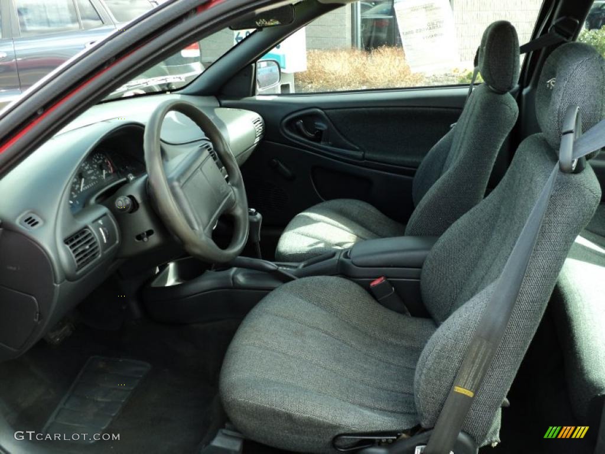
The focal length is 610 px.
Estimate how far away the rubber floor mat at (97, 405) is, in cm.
189.0
